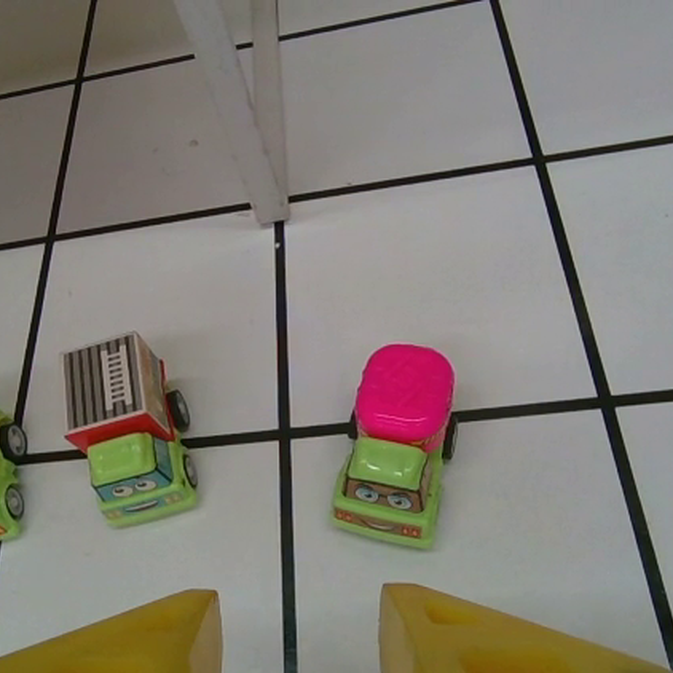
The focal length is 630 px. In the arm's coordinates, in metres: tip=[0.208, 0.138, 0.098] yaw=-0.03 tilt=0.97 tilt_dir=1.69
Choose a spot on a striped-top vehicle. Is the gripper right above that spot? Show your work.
Striped-top vehicle: pixel (128, 418)
Where the gripper would land: (368, 667)
Gap right in the picture ≈ -0.060 m
Gap up in the picture ≈ 0.064 m
Picture right, in the arm's axes = (cos(yaw), sin(yaw)) = (cos(-0.03), sin(-0.03)) = (1.000, -0.030)
Picture up, in the arm's axes = (-sin(yaw), cos(yaw)) = (0.030, 1.000)
Move = gap right * picture right + gap up * picture up = -0.060 * (1.000, -0.030) + 0.064 * (0.030, 1.000) = (-0.058, 0.066) m
Goal = tip + move = (0.208, 0.138) + (-0.058, 0.066) = (0.150, 0.204) m
Distance to move = sqrt((-0.058)^2 + 0.066^2) = 0.088 m
Lined up (within 0.02 m)? 0.088 >= 0.02, so no
